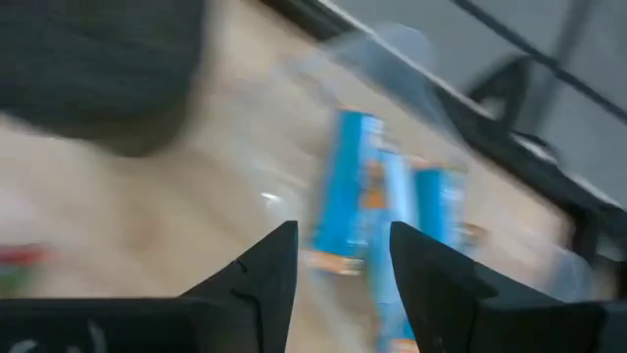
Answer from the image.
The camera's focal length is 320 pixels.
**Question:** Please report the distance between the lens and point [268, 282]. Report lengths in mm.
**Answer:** 65 millimetres

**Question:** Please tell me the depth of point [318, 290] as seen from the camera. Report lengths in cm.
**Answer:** 22.3 centimetres

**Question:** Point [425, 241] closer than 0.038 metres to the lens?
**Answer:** no

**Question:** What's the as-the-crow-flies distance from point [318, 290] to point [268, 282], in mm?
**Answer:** 169 millimetres

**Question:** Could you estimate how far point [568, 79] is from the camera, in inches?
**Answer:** 64.5 inches

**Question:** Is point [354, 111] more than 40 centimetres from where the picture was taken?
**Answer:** no

